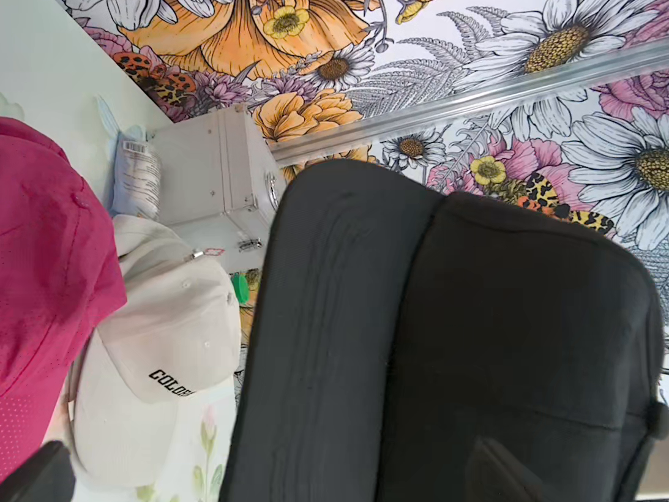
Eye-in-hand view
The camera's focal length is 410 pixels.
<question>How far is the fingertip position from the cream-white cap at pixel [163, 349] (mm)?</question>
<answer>Approximately 344 millimeters</answer>
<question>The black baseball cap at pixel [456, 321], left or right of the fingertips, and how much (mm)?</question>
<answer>Right 87 millimeters</answer>
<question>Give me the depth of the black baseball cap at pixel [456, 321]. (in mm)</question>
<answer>Approximately 197 millimeters</answer>
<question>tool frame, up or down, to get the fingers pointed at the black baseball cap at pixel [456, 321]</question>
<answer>Down</answer>
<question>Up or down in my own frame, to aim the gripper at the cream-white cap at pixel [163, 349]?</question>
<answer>Down</answer>
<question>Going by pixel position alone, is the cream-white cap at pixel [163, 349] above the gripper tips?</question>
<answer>Yes</answer>
